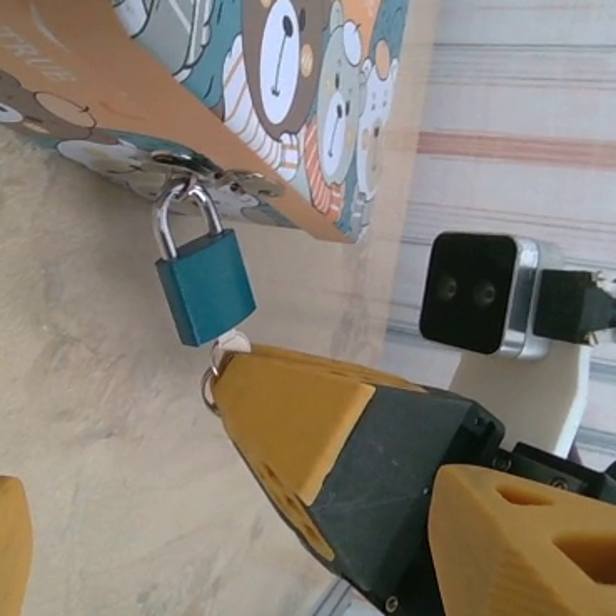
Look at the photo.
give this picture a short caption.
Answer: robot gripper with a key at a teal padlock
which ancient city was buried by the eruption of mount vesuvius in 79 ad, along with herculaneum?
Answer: pompeii
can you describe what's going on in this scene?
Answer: a robot gripper with yellow fingertips is holding a key up to a teal padlock, which hangs from the metal latch of a box decorated with cartoon bears. the box sits on a pale tan surface, and there's a small camera-like device on the right in front of striped fabric.
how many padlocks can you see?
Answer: there is one padlock.
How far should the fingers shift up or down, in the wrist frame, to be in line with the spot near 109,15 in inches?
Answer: up: 2.5 inches
